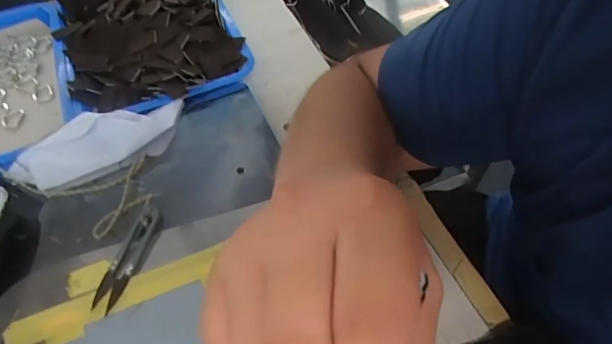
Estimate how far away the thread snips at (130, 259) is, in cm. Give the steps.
Edge pixels: (151, 203), (91, 309)
Actual span ≈ 11.3 cm
Span in the image = √((151 − 91)² + (309 − 203)²) = 122 px
Focal length ≈ 430 px
Distance from the camera = focal length × actual span / span in the image = 430 × 11.3 / 122 = 39.8 cm
